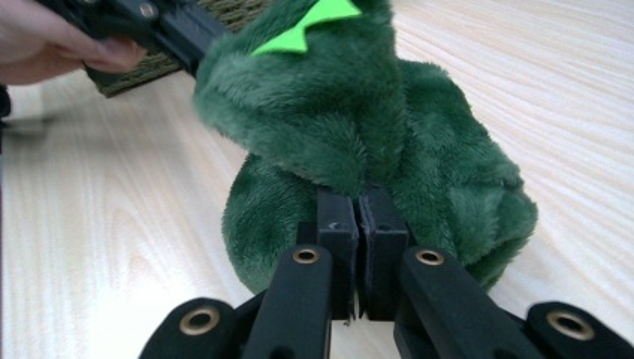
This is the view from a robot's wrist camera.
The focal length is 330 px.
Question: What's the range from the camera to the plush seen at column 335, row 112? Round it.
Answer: About 4 in.

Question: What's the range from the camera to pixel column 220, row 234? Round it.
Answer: About 8 in.

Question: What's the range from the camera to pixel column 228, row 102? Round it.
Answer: About 5 in.

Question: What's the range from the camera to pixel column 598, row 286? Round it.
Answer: About 6 in.

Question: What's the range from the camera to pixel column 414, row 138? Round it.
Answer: About 4 in.

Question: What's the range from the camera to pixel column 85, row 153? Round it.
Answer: About 10 in.

